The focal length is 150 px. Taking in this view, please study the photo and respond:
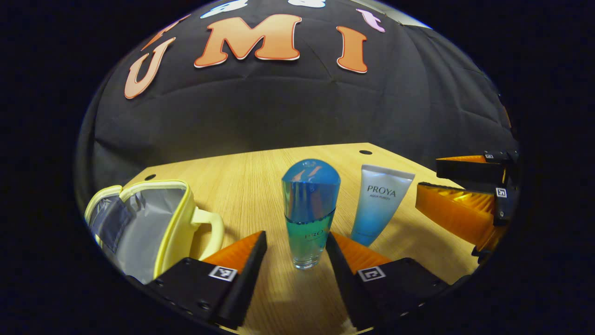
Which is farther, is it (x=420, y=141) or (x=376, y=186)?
(x=420, y=141)

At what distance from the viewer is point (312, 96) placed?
527 millimetres

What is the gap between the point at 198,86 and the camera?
36.7 centimetres

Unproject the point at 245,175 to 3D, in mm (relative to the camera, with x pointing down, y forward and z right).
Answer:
(16, 387, -139)

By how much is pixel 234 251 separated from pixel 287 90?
22.50 inches

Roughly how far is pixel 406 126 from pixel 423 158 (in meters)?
0.30

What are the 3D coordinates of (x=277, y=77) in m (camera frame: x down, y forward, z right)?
(-0.385, 0.449, -0.071)

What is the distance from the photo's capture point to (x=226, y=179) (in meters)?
0.37

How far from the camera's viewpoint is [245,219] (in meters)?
0.23

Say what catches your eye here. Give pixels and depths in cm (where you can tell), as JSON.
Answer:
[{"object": "wooden table", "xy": [251, 182], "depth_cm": 34.9}, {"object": "upright blue-capped glass bottle", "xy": [309, 213]}, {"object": "small yellow suitcase", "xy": [143, 223]}, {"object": "white-and-blue tube", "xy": [379, 205]}]

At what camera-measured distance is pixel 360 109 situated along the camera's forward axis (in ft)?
2.02

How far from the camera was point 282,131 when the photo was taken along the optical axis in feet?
1.90

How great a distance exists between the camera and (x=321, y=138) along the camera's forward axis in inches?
25.50

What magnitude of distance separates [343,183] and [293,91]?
1.398 ft

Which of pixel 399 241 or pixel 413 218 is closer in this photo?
pixel 399 241

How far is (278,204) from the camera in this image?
10.66 inches

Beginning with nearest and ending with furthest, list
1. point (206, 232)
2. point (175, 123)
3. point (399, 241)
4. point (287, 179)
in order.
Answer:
point (287, 179), point (399, 241), point (206, 232), point (175, 123)

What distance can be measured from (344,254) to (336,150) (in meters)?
0.53
